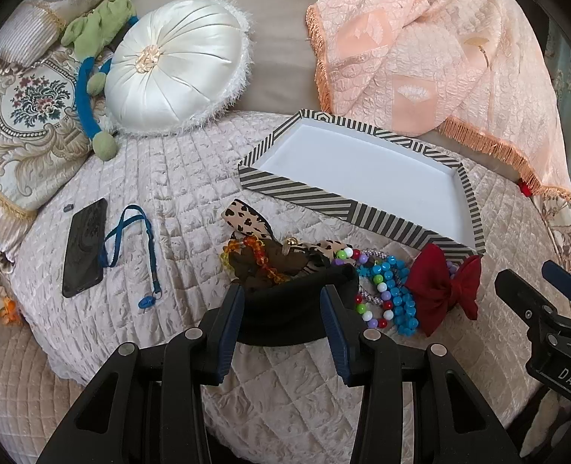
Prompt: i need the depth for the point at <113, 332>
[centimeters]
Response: 17.6cm

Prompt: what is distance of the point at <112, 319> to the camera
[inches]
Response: 7.1in

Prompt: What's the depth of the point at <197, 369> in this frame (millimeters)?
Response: 63mm

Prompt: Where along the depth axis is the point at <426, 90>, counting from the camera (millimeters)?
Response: 356mm

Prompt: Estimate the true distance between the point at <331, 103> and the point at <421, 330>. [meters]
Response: 0.478m

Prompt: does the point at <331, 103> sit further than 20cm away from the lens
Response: yes

